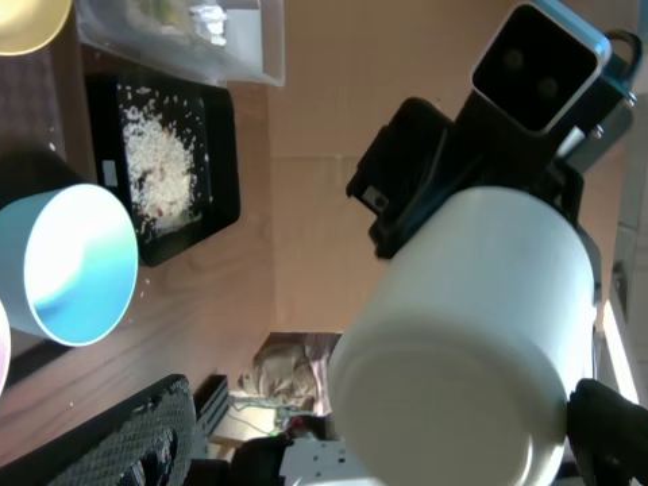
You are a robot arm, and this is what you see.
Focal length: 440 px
(1) Please state the horizontal and vertical adjustment that aligns the gripper's axis with the yellow plate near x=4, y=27.
A: 10.1 in to the left; 2.9 in down
B: 10.1 in to the left; 2.9 in up
C: 10.1 in to the right; 2.9 in up
D: 10.1 in to the right; 2.9 in down
Solution: B
(2) So is the cup near x=58, y=245 left of the fingers, or right of them?
A: right
B: left
Solution: B
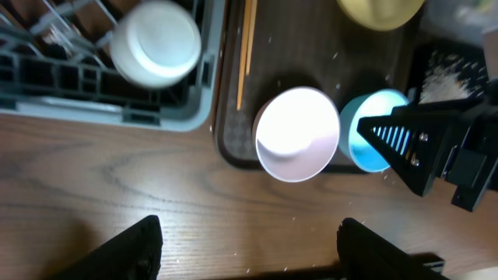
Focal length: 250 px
(3) Please state the horizontal and vertical adjustment that aligns the gripper's axis with the yellow plate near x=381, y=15.
A: 7.7 in to the left; 3.0 in down
B: 7.7 in to the right; 3.0 in up
C: 7.7 in to the right; 3.0 in down
D: 7.7 in to the left; 3.0 in up
Solution: B
(4) So is the brown tray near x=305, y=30 left of the fingers, or right of them?
A: left
B: right
Solution: B
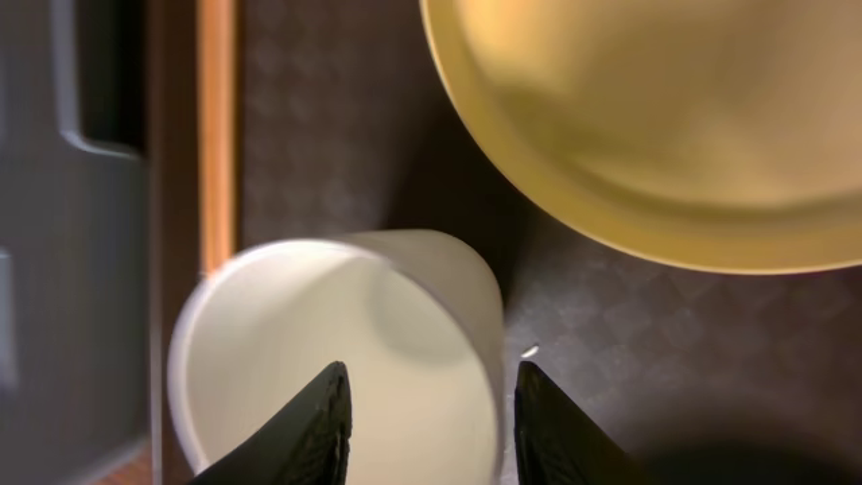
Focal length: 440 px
(5) Please state the horizontal and vertical adjustment that aligns the gripper's axis with the yellow plate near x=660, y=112.
A: 3.0 in to the left; 2.0 in down
B: 3.0 in to the left; 2.0 in up
C: 3.0 in to the right; 2.0 in down
D: 3.0 in to the right; 2.0 in up
Solution: D
(6) So is the white cup left of the fingers, or right of them?
A: right
B: left
Solution: B
